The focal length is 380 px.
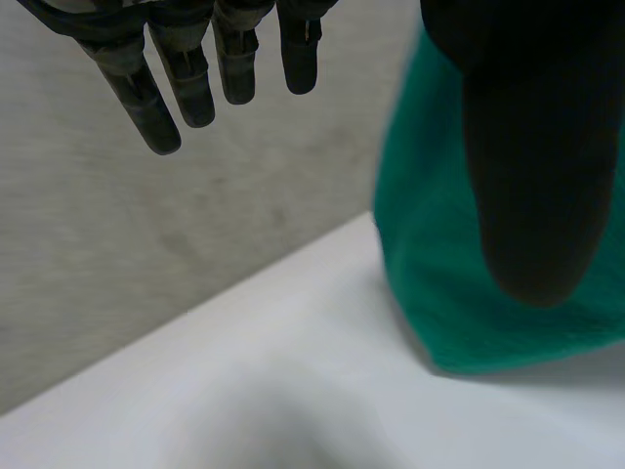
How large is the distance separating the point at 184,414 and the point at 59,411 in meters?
0.196

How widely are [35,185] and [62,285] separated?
0.137m

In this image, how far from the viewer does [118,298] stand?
55.1 cm

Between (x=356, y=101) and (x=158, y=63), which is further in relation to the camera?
(x=356, y=101)

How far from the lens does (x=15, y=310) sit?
1.600 feet

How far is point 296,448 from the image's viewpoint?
0.929 ft

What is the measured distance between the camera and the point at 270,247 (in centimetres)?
67.8

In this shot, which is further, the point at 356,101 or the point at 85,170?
the point at 356,101

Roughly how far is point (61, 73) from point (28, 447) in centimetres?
45.3

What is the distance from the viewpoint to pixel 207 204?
61.7cm

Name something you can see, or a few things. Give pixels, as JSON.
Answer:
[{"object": "towel", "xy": [430, 254]}]

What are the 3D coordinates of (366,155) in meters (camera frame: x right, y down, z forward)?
(0.110, -0.169, 0.789)

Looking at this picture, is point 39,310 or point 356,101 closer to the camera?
point 39,310

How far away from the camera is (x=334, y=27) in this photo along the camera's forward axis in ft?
2.424

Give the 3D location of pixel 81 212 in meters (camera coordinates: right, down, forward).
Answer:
(-0.319, -0.035, 0.523)

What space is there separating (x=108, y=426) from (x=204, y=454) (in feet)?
0.466

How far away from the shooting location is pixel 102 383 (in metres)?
0.473

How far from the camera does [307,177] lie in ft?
2.343
